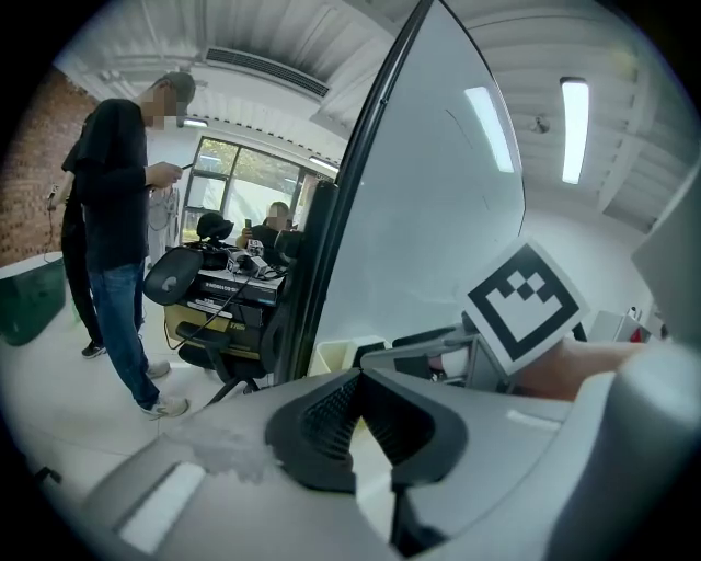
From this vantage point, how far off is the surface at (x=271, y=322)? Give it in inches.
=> Approx. 27.3 in.
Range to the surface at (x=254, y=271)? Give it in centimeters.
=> Approx. 68.7 cm.
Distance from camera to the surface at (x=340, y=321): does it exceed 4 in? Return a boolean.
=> True
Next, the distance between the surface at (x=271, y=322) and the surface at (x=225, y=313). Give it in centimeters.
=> Approx. 21.3 cm.
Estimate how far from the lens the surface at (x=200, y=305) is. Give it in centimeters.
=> Approx. 57.8 cm.
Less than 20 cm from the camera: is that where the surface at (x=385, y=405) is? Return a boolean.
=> True
